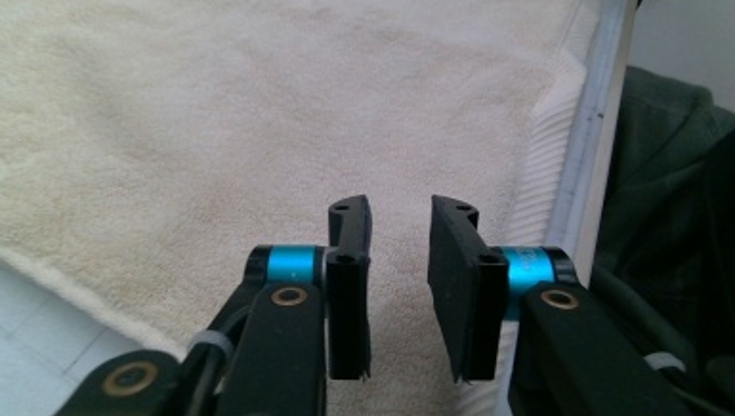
Work out how far the surface at 545,313 is from the camera's viewpoint.
1: 10.3 cm
2: 6.6 cm

2: 6.6 cm

In terms of depth, which comes first from the camera: the surface at 579,41 or the surface at 394,378?
1: the surface at 579,41
2: the surface at 394,378

2: the surface at 394,378

Compare the depth of the surface at 552,4 and the surface at 306,197. Which is farther?
1: the surface at 552,4
2: the surface at 306,197

1: the surface at 552,4

Give the depth of the surface at 686,291 relative to the camera.
1: 14.3 cm
2: 22.7 cm

2: 22.7 cm

Please tell me the depth of the surface at 296,327 as seen from the camera.
1: 16.2 cm
2: 10.0 cm
3: 3.8 cm
4: 6.2 cm

4: 6.2 cm

